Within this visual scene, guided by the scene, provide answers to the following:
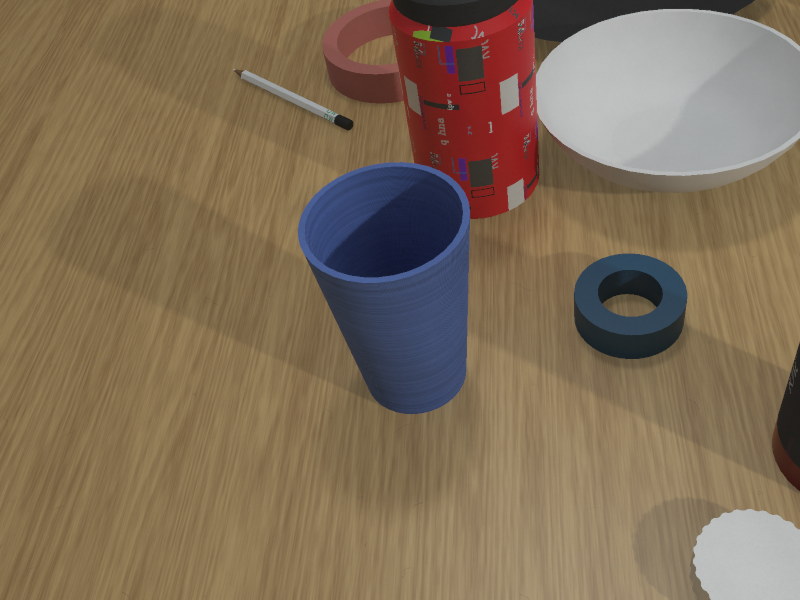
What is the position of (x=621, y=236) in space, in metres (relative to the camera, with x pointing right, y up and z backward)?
(0.125, 0.036, -0.507)

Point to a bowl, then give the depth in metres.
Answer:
[672,98], 0.575 metres

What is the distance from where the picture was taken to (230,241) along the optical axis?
0.552m

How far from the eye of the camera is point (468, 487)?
41.5 cm

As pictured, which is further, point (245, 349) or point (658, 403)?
point (245, 349)

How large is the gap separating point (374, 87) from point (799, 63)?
268 millimetres

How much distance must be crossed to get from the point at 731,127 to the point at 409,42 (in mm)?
222

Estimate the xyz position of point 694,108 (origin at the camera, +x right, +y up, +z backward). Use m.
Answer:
(0.186, 0.121, -0.566)

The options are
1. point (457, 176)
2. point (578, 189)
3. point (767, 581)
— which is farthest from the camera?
point (578, 189)

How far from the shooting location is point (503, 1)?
433 mm

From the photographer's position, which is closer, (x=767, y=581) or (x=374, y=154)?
(x=767, y=581)

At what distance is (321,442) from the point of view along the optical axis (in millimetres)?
443

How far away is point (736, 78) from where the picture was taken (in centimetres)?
55.9

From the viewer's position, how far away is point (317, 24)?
2.320ft

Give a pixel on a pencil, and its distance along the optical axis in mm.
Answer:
(296, 99), 631 mm

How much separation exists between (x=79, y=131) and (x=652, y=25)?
40.8cm

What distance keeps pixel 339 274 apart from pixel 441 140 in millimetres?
152

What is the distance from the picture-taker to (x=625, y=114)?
57.2cm

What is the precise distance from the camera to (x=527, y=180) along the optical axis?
52.1 centimetres
